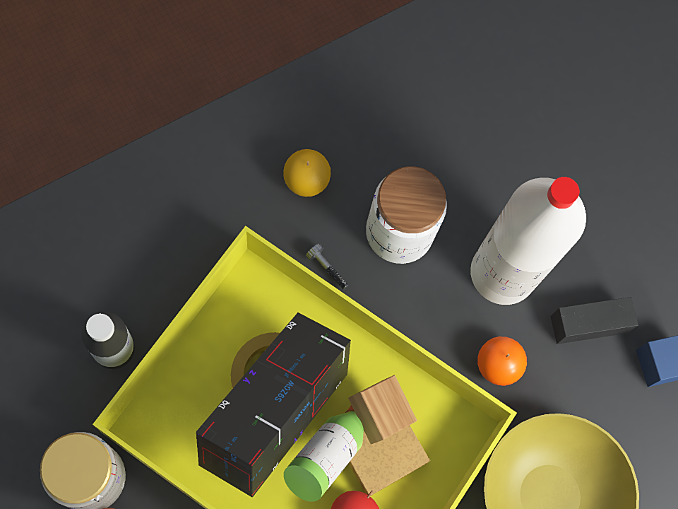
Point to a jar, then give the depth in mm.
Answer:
[405,214], 1319 mm

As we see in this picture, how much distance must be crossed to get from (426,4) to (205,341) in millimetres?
569

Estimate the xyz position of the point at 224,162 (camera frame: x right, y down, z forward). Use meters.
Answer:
(-0.153, -0.122, 1.466)

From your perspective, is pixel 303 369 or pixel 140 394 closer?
pixel 303 369

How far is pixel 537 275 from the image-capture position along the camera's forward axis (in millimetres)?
1302

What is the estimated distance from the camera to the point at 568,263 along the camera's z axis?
145.6cm

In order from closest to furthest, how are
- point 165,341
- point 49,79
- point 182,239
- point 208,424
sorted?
point 208,424
point 165,341
point 182,239
point 49,79

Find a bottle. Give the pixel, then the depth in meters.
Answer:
(325,456), 1.249 meters

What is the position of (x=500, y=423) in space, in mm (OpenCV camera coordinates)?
(200, 208, 1365)

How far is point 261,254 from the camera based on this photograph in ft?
4.627

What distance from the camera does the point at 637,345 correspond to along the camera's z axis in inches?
56.27

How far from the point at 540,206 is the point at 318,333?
306 millimetres

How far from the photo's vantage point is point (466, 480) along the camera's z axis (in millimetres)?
1309

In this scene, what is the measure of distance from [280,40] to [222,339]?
0.981 metres

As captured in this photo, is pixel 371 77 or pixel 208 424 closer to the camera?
pixel 208 424

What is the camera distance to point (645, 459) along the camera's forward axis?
138.7 cm

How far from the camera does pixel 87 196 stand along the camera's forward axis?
56.72 inches

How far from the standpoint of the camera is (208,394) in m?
1.373

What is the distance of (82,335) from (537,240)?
0.538 meters
